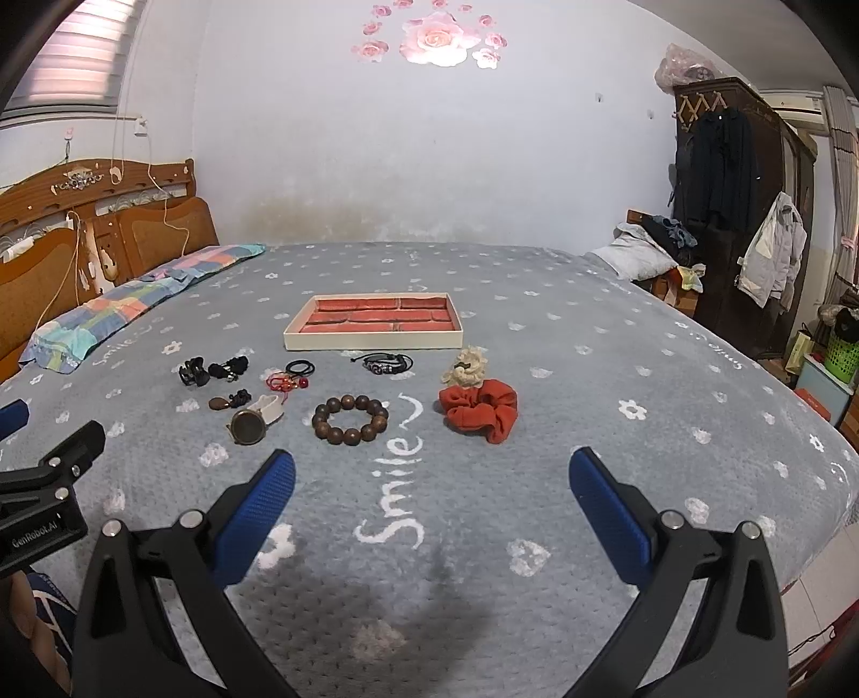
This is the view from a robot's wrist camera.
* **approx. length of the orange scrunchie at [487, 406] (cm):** 9.8
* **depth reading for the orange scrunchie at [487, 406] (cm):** 37.2
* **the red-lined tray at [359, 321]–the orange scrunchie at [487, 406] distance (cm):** 42.0
